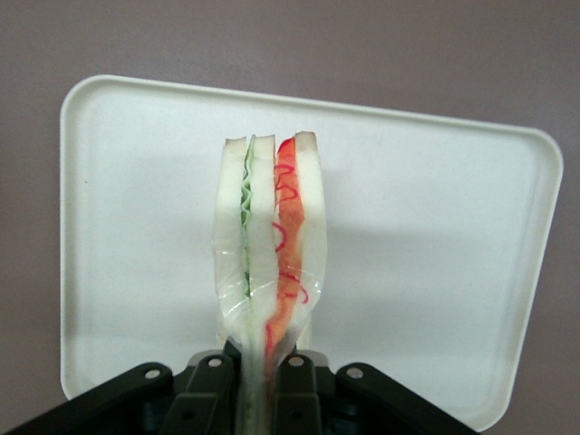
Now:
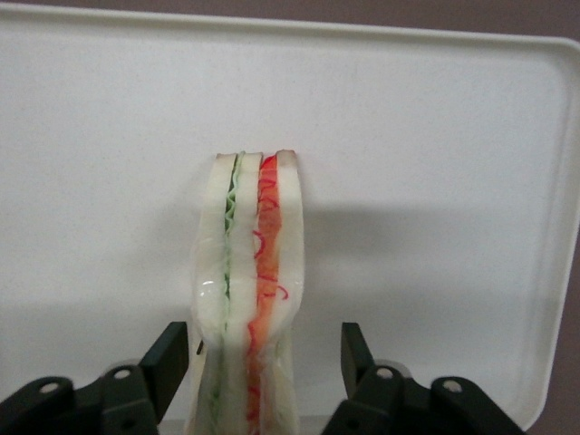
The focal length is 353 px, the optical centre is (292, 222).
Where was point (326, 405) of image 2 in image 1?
hidden
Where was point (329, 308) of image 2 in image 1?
[346, 314]
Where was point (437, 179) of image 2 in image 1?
[435, 223]
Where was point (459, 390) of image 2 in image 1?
on the gripper
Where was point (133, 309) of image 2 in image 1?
[198, 302]
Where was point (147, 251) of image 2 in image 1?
[214, 259]
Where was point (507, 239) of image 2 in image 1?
[487, 272]
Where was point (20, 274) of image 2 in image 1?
[119, 268]
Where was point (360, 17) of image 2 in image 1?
[387, 102]
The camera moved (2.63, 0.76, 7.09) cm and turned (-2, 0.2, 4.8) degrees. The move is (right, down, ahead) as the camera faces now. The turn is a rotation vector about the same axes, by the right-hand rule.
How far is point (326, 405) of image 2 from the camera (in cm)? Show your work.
In image 1: hidden, so can't triangulate
Estimated depth: about 24.2 cm
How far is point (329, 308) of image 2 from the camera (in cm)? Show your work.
In image 1: (346, 314)
Lens distortion: small
With the camera's turn undone = (346, 314) rotated by (2, -0.2, -4.8) degrees = (351, 296)
Disparity in x = 351 - 329 = 22 px
Pixels from centre = 351 - 292 = 59 px
Depth = (focal length * move right - pixels from centre * move ahead) / disparity = (353 * 2.63 - 59 * 7.09) / 22 = (928.39 - 418.31) / 22 = 510.08 / 22 = 23.2 cm
